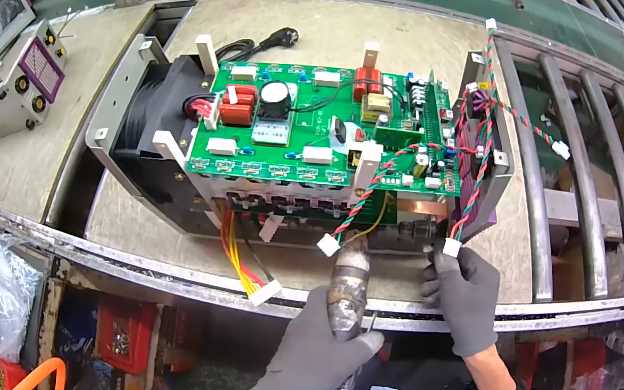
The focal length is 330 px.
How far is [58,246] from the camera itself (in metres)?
0.44

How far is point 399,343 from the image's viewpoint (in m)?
0.69

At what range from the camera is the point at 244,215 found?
390mm

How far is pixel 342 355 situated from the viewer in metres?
0.28

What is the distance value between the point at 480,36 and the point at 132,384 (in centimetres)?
122.1

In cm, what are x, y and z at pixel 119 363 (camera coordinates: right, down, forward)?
(-49.8, 42.7, 64.5)

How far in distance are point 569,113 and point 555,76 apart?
0.399ft

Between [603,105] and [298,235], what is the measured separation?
32.07 inches

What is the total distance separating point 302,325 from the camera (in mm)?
307

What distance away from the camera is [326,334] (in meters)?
0.30

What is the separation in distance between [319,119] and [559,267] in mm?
1149

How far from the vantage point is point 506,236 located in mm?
421

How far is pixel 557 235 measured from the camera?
90.6cm

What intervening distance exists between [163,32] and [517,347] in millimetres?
1701

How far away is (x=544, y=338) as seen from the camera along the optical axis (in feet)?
2.72

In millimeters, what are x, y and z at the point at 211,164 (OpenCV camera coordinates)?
(-85, -25, 266)

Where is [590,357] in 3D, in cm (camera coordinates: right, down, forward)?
(79.5, 49.0, 59.9)
